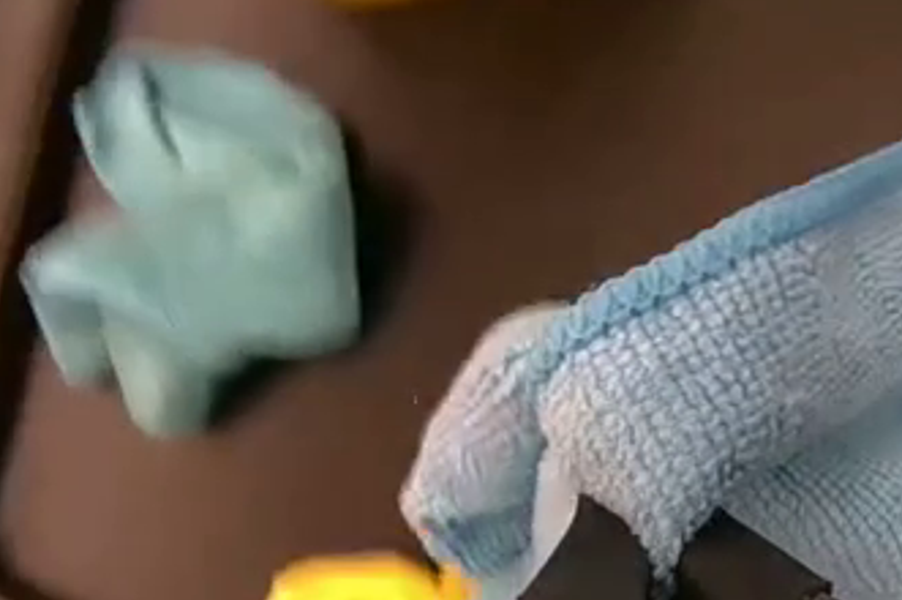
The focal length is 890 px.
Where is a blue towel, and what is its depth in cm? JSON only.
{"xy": [186, 287], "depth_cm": 34.4}
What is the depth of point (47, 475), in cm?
42.1
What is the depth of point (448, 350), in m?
0.33
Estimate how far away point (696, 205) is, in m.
0.29
